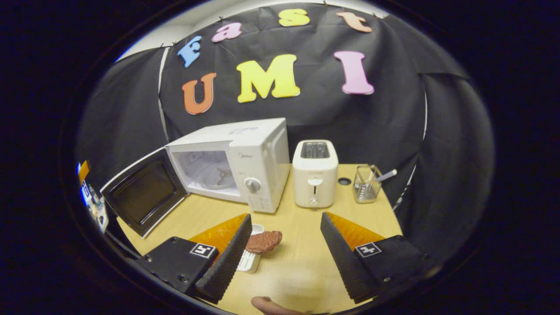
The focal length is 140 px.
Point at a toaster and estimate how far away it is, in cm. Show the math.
Position in the image: (313, 166)
Edge pixels: (292, 173), (337, 173)
Size in the image = 337 - 292 = 45 px
Real size ≈ 11.9 cm
Distance from the camera = focal length × real size / size in the image = 140 × 11.9 / 45 = 37.0 cm
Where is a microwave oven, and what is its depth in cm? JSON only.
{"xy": [224, 163], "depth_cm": 66.4}
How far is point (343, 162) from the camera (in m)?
0.723
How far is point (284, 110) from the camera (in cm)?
67.9
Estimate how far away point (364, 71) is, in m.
0.476
